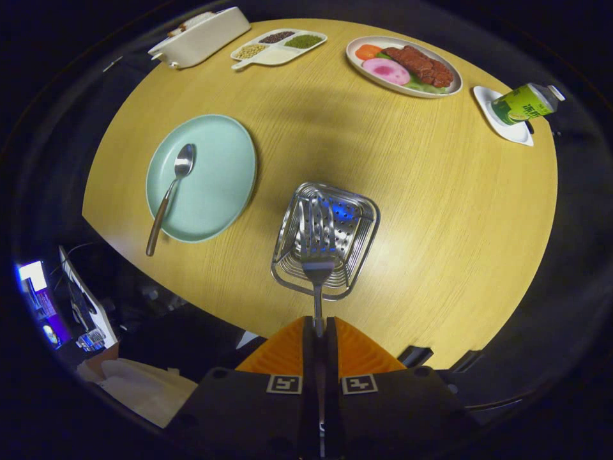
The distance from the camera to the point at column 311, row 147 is 258 mm.
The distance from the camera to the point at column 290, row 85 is 249 mm.
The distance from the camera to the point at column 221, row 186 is 277 mm.
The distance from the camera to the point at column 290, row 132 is 260 mm.
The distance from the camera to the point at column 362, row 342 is 97 mm.
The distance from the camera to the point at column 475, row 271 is 243 mm.
